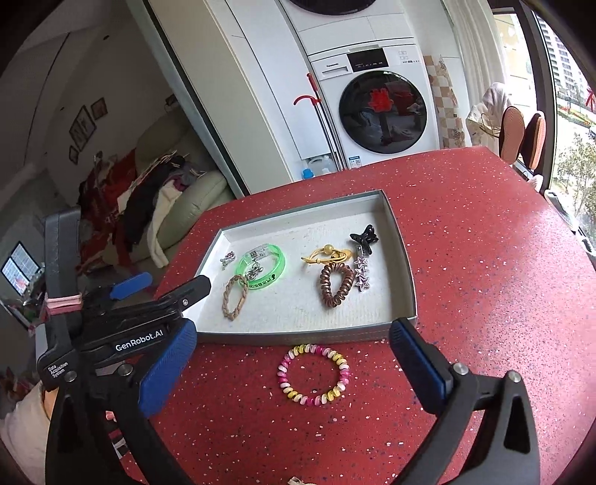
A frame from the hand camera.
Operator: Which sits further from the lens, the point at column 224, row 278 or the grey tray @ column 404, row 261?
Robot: point at column 224, row 278
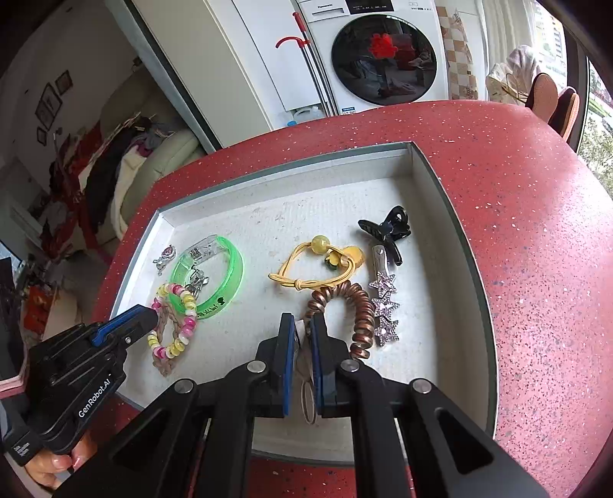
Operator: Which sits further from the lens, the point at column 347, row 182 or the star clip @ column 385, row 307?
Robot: point at column 347, row 182
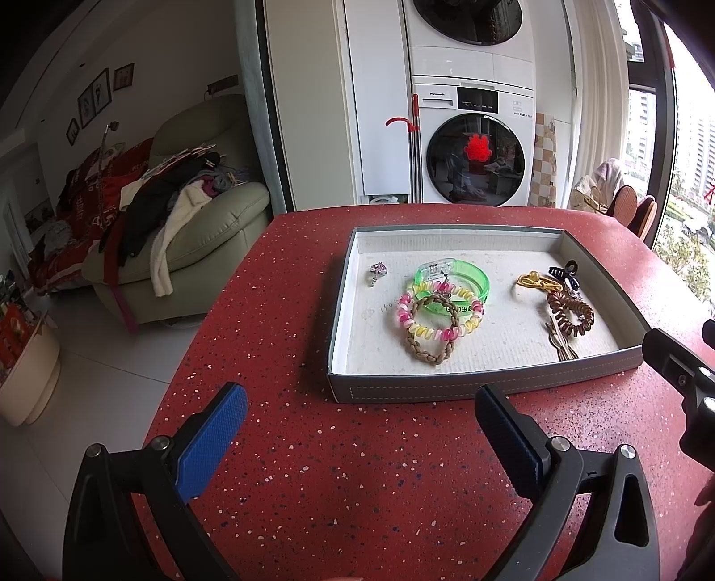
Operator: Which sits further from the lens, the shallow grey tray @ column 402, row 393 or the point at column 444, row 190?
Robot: point at column 444, row 190
